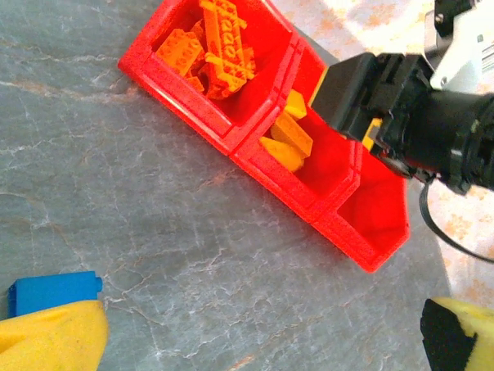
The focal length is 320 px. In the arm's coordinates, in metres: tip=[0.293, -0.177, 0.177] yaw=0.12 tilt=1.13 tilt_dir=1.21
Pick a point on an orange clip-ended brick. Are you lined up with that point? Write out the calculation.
Orange clip-ended brick: at (222, 20)
Going straight down, the gripper lands at: (81, 341)
Offset right in the image ≈ 0.051 m
Offset up in the image ≈ 0.308 m
Image right, in the arm's axes = (cos(yaw), sin(yaw)) = (cos(0.12), sin(0.12)) = (0.993, 0.120)
Image up, in the arm's axes = (-sin(yaw), cos(yaw)) = (-0.120, 0.993)
Move = offset right · image right + offset up · image up = 0.051 · (0.993, 0.120) + 0.308 · (-0.120, 0.993) = (0.014, 0.312) m
Goal = tip + move = (0.293, -0.177) + (0.014, 0.312) = (0.307, 0.135) m
Distance to move = √(0.014² + 0.312²) = 0.312 m
Lined up (within 0.02 m)? 0.312 ≥ 0.02, so no
